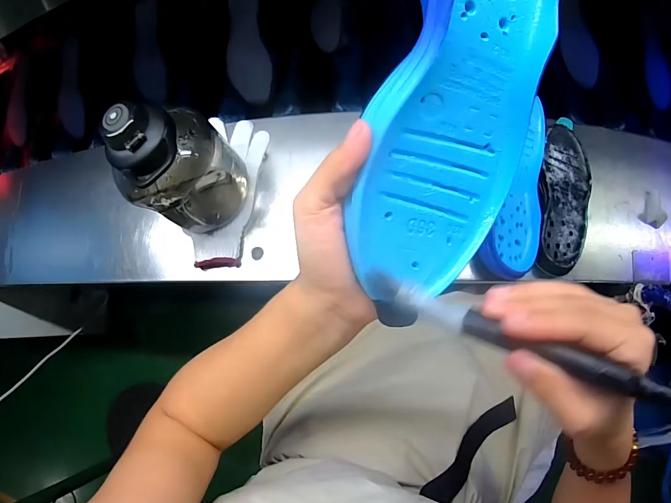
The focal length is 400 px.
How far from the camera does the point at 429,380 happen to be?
1.237 ft

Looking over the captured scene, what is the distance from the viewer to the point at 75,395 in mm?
1166

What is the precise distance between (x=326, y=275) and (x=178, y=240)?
39.4 cm

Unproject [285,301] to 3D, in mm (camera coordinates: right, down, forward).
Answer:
(-29, 30, 233)

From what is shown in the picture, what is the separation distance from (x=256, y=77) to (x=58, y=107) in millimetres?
440

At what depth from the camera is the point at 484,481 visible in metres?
0.35

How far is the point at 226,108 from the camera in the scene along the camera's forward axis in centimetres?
60.2

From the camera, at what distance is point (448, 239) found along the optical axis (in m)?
0.23

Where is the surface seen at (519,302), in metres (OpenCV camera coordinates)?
(0.088, 0.022, 0.172)

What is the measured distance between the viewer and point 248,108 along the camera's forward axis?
2.000 feet

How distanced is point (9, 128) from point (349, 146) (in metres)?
0.91

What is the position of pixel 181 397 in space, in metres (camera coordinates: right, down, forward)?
(-0.117, 0.112, 0.273)

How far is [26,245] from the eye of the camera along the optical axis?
562 millimetres

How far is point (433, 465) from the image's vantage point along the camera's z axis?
329 mm

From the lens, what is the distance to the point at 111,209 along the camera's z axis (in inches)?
21.84
